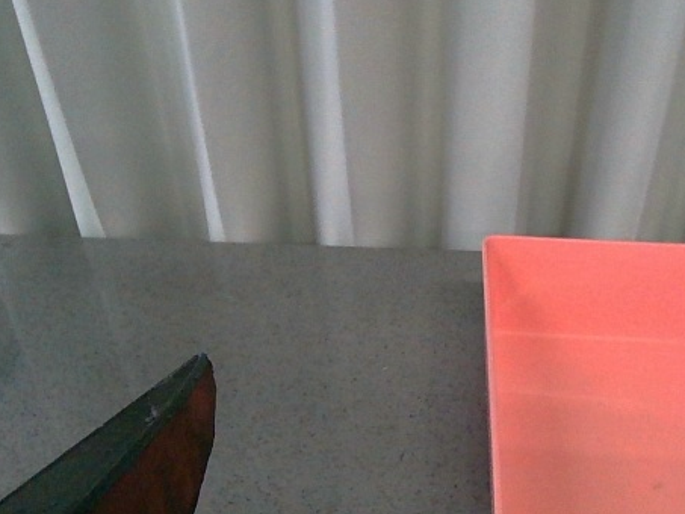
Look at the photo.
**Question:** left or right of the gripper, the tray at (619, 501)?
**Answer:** Looks like right.

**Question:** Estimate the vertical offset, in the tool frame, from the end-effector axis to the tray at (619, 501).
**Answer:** It's 29.8 centimetres down in the gripper's frame.

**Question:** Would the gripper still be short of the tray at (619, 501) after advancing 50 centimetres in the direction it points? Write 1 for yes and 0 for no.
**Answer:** 0

